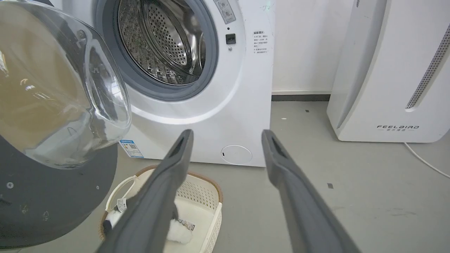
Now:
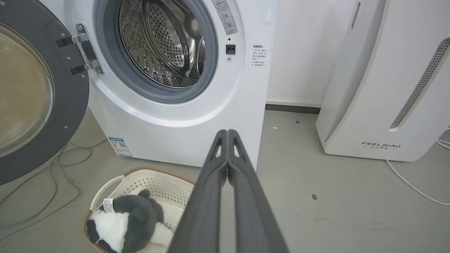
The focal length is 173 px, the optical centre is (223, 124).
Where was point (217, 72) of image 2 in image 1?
[219, 64]
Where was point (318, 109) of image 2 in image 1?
[328, 95]
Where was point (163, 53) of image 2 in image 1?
[165, 53]
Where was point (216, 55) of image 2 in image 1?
[217, 47]
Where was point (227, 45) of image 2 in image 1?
[226, 35]
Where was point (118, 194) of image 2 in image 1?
[131, 194]
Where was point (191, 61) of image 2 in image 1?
[193, 58]
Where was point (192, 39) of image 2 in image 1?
[192, 36]
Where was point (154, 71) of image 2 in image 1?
[158, 72]
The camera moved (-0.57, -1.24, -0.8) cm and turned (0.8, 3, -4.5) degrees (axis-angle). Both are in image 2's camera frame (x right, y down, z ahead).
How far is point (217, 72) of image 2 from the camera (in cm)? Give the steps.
Same point in image 1: (219, 64)
Lens distortion: small
With the camera's turn undone = (219, 64) rotated by (-0.8, -3, 4.5) degrees = (215, 66)
Disparity in y = 66 - 72 = -6 px, too small to triangulate
Depth by eye ≈ 45.6 cm
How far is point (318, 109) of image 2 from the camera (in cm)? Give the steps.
Same point in image 1: (328, 95)
Lens distortion: small
With the camera's turn undone = (328, 95) rotated by (-0.8, -3, 4.5) degrees = (318, 106)
Disparity in y = 106 - 109 = -3 px, too small to triangulate
Depth by eye ≈ 98.4 cm
